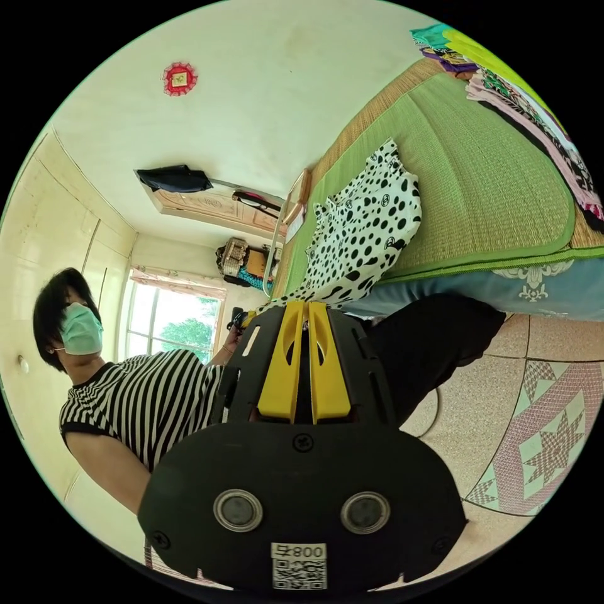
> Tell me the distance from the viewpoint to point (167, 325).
2.77 m
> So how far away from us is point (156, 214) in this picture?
1.73 m
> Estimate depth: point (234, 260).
2.33 m
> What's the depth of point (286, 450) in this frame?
0.04 m
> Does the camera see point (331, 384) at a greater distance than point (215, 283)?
No
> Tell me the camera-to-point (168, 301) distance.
2.74 m
